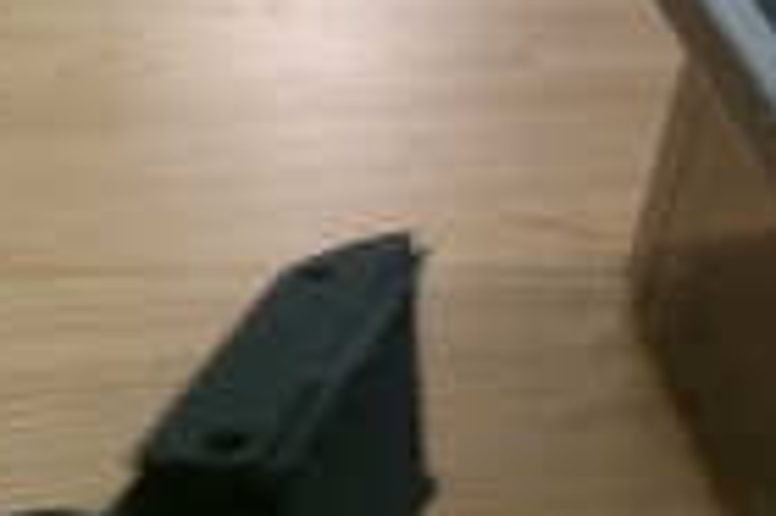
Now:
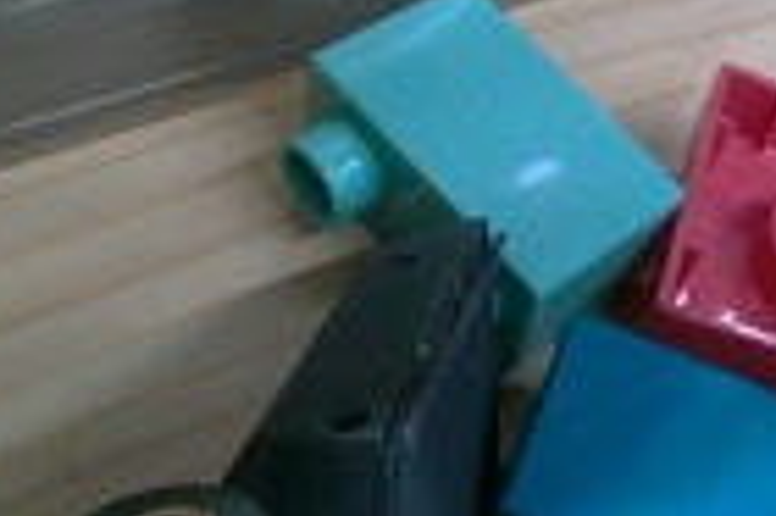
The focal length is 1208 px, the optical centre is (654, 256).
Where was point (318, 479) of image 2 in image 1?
on the gripper
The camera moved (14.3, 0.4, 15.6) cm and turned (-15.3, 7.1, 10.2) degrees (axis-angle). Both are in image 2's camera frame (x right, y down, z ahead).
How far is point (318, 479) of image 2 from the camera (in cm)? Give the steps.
In image 1: it moves with the camera, so can't triangulate
Estimated depth ≈ 6.5 cm
